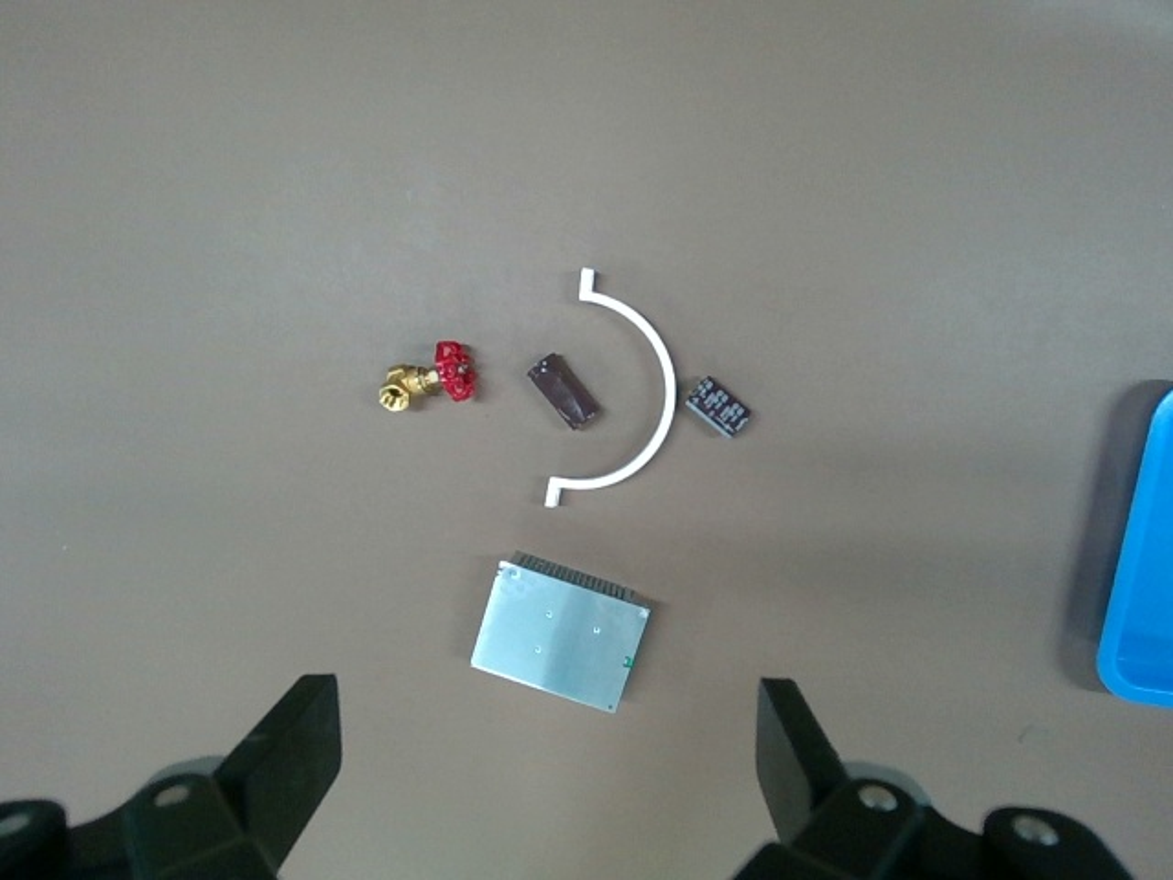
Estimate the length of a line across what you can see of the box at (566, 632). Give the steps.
Real size ≈ 13.3 cm
Endpoints: (486, 605), (637, 657)
Size in pixels = √((637 - 486)² + (657 - 605)²) = 160 px
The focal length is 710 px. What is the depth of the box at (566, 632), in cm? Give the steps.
Depth = focal length × real size / size in pixels = 710 × 13.3 / 160 = 59.0 cm
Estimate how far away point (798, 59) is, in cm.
55.5
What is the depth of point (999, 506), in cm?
58.8
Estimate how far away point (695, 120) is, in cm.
56.7
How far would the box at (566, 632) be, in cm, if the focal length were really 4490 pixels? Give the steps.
Depth = focal length × real size / size in pixels = 4490 × 13.3 / 160 = 373.2 cm
